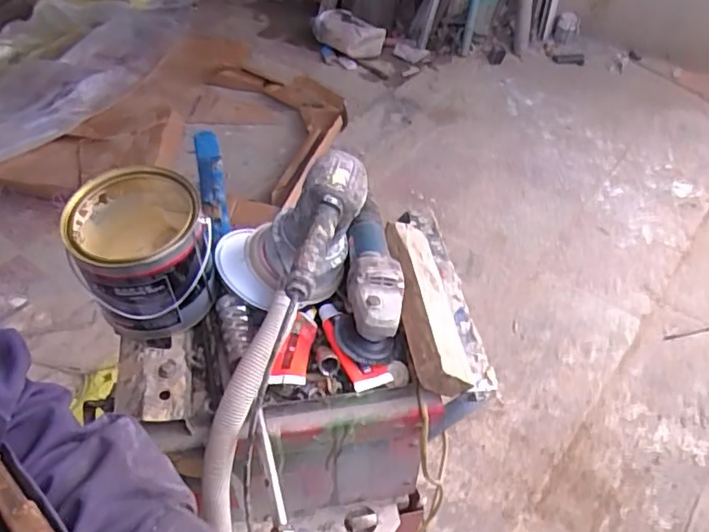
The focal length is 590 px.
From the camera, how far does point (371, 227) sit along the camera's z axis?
855 mm

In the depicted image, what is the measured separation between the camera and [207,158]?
816mm

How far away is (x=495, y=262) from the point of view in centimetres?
212.9

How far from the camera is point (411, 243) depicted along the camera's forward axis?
33.76 inches

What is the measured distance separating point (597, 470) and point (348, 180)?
1.266 m

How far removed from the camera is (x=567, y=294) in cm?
204.7

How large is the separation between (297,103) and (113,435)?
2657 mm

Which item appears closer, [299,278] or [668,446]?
[299,278]

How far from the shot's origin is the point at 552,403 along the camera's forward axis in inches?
67.78

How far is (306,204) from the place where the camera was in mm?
742

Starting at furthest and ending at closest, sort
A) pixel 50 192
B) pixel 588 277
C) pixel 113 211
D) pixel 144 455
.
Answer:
pixel 50 192
pixel 588 277
pixel 113 211
pixel 144 455

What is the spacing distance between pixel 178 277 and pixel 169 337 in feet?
0.260

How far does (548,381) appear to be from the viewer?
1790mm

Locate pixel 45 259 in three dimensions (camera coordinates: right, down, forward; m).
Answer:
(-1.132, -0.025, 2.137)

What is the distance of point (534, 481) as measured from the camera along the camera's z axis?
1.582 metres

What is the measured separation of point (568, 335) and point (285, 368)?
1407 mm

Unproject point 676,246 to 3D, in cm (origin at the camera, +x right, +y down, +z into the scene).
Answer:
(114.7, -7.1, 215.1)

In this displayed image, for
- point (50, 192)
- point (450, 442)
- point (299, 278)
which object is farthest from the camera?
point (50, 192)

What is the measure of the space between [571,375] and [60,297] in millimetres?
1724

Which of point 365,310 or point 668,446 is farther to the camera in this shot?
point 668,446

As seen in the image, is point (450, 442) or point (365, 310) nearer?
point (365, 310)

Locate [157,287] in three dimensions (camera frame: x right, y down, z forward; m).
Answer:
(-0.233, 0.025, 0.694)

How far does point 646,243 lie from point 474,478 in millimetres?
1148
